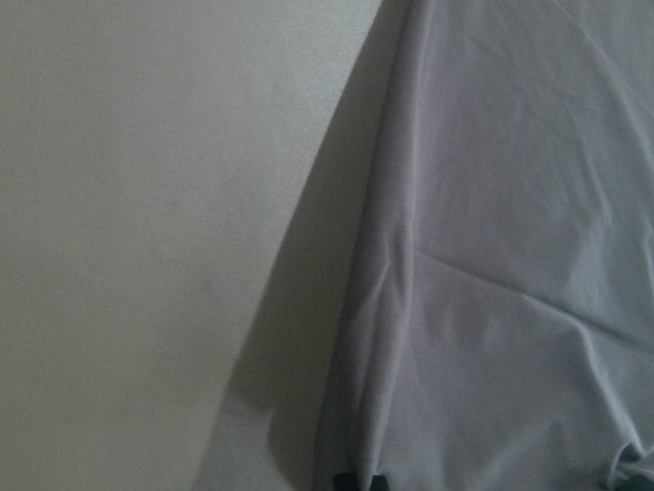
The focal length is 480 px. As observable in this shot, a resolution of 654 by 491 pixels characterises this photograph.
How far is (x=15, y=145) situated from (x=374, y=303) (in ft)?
0.43

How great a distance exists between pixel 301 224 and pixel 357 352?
2.13 inches

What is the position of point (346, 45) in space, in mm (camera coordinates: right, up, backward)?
(8, 86, -202)

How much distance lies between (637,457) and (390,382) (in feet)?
0.75

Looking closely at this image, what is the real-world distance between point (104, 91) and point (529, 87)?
0.21 meters

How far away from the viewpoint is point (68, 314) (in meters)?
0.15

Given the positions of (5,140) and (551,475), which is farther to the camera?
(551,475)

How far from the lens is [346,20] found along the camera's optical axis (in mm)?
202

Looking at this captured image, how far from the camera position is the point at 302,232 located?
190mm

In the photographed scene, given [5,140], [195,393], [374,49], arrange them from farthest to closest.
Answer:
[374,49], [195,393], [5,140]

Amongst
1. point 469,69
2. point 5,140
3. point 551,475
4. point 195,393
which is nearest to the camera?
point 5,140

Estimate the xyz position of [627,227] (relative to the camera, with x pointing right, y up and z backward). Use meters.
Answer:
(0.194, 0.013, -0.307)

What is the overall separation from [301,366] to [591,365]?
7.57 inches

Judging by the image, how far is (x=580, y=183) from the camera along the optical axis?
0.927ft

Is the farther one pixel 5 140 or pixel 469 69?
pixel 469 69

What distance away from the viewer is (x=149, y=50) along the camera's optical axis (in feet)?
0.53

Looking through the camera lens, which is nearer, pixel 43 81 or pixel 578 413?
pixel 43 81

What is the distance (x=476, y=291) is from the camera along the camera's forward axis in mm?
236

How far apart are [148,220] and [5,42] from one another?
66 millimetres

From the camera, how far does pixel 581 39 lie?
0.28m

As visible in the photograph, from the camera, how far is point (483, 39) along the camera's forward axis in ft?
0.80

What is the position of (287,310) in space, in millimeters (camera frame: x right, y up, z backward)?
(-16, -24, -186)

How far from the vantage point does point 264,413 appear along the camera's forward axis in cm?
18.0
